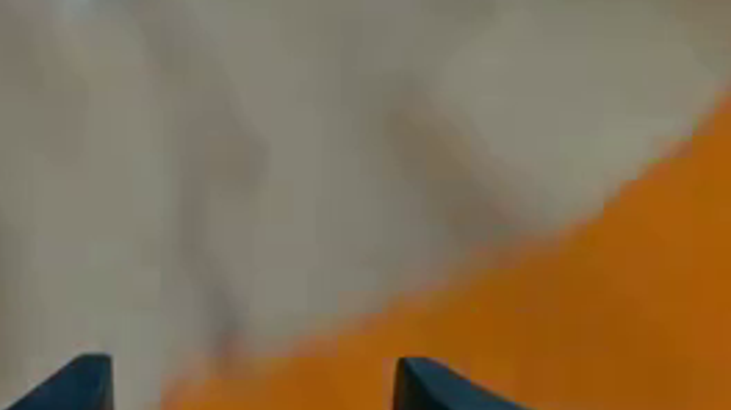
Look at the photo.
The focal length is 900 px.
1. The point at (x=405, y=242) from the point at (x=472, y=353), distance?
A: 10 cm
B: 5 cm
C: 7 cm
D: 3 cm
B: 5 cm
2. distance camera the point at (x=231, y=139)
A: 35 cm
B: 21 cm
A: 35 cm
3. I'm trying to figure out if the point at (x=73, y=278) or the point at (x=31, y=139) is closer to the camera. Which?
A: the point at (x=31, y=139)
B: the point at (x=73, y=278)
B: the point at (x=73, y=278)
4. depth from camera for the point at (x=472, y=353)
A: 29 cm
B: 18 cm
A: 29 cm
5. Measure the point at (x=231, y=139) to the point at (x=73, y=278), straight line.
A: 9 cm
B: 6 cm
A: 9 cm
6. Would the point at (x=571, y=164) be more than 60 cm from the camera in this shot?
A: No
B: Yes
A: No
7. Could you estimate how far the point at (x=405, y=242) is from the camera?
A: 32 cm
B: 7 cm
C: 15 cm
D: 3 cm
A: 32 cm
